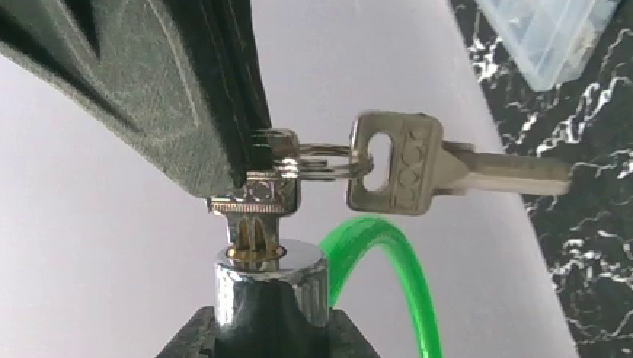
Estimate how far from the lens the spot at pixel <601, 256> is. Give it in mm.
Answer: Approximately 548mm.
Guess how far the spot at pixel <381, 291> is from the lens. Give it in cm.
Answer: Approximately 75.8cm.
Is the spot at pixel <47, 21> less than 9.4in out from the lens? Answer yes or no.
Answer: Yes.
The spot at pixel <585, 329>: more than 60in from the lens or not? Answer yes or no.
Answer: No.
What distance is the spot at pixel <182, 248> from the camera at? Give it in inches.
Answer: Approximately 28.5in.
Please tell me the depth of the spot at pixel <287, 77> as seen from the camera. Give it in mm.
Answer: Approximately 853mm.
